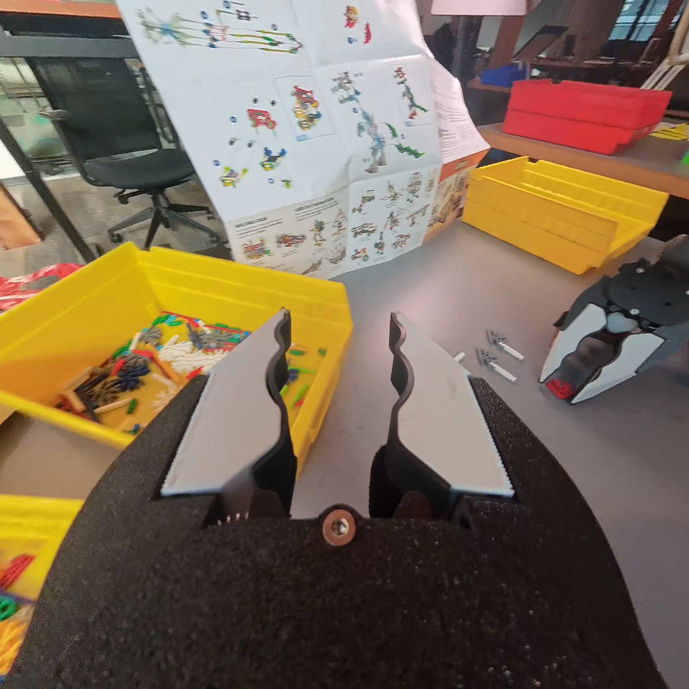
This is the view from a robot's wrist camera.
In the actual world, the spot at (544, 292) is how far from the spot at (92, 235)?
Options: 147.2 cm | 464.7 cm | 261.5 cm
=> 261.5 cm
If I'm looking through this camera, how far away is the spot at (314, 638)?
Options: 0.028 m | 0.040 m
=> 0.040 m
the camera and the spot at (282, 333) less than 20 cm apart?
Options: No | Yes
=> Yes
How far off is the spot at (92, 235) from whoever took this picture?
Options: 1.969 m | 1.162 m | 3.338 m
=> 1.969 m
